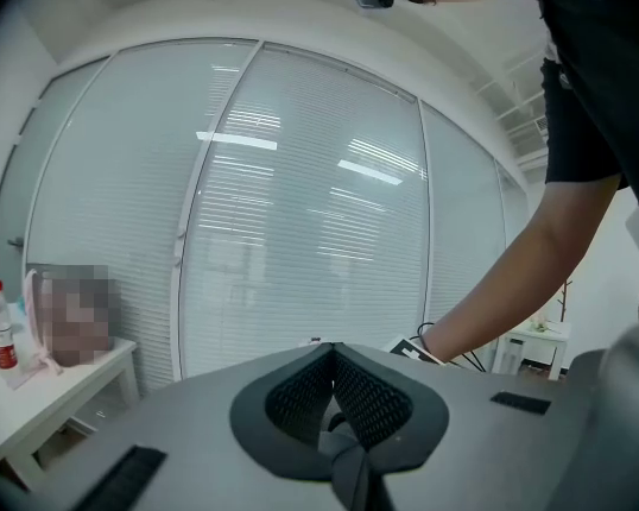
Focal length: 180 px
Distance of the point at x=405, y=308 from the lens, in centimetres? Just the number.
79.4
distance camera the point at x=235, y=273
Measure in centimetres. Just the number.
60.7
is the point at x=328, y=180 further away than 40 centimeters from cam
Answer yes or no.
Yes.
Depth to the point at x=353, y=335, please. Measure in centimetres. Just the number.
72.0
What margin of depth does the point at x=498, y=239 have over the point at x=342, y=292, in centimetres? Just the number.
35.3
